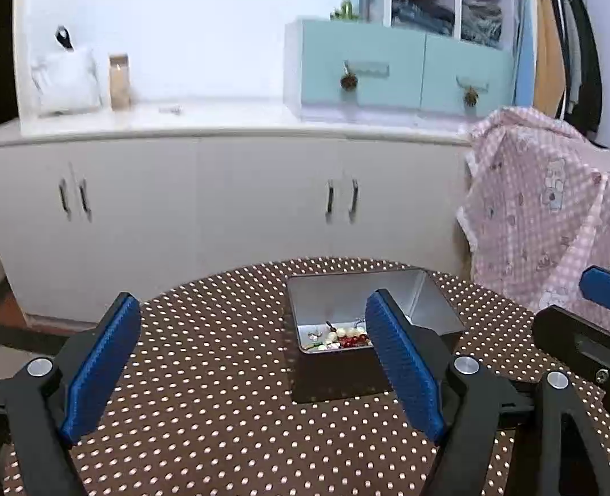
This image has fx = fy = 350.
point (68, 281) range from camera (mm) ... 975
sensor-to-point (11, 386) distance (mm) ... 56
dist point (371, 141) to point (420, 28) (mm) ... 393
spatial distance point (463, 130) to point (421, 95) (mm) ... 168
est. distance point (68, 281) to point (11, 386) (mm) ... 1161
